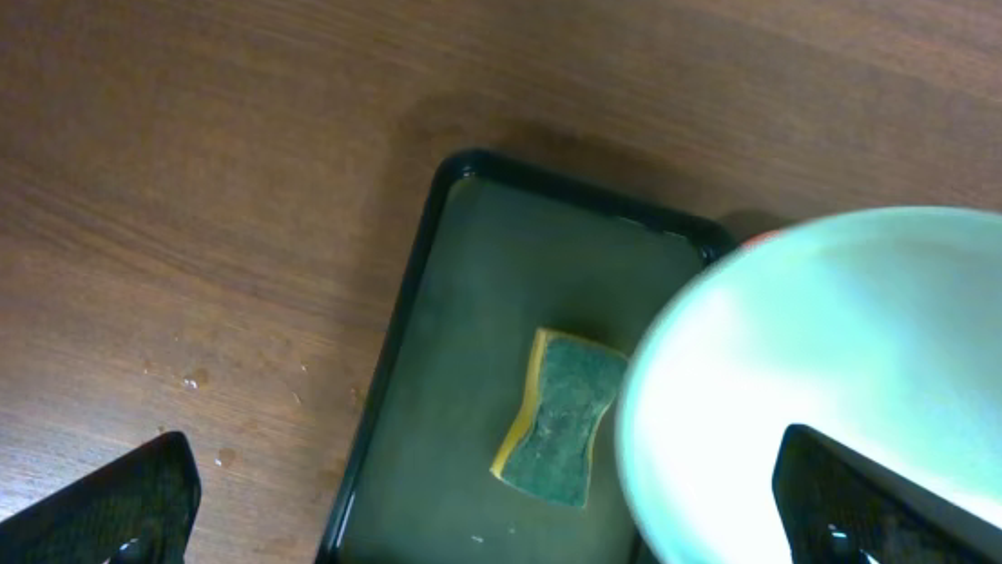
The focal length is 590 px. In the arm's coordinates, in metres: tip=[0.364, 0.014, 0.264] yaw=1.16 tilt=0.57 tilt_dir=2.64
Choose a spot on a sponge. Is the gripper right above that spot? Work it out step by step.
Sponge: pixel (575, 370)
Where the gripper would land: (462, 354)
Offset right in the image ≈ 0.065 m
Offset up in the image ≈ -0.007 m
Image right, in the arm's axes = (cos(yaw), sin(yaw)) = (cos(1.16), sin(1.16)) = (0.399, 0.917)
Image up, in the arm's axes = (-sin(yaw), cos(yaw)) = (-0.917, 0.399)
Move = offset right × image right + offset up × image up = 0.065 × (0.399, 0.917) + (-0.007) × (-0.917, 0.399) = (0.032, 0.057) m
Goal = tip + move = (0.364, 0.014) + (0.032, 0.057) = (0.396, 0.071) m
Length of the move = √(0.032² + 0.057²) = 0.065 m
Lined up (within 0.02 m)? 0.065 ≥ 0.02, so no
